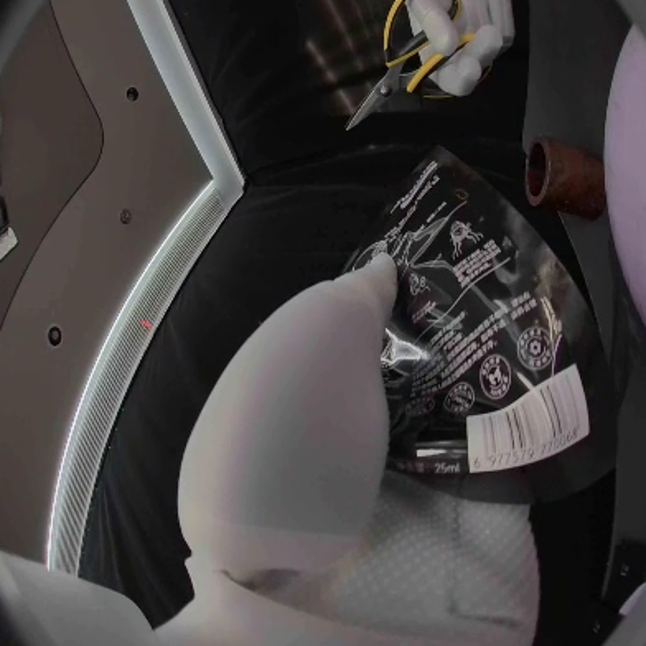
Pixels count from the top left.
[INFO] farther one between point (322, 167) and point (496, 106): point (322, 167)
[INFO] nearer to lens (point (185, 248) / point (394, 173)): point (394, 173)
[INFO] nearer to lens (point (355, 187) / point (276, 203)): point (355, 187)
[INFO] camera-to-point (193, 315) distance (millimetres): 1056
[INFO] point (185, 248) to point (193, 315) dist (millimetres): 463
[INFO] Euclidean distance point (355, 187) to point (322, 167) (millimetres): 323
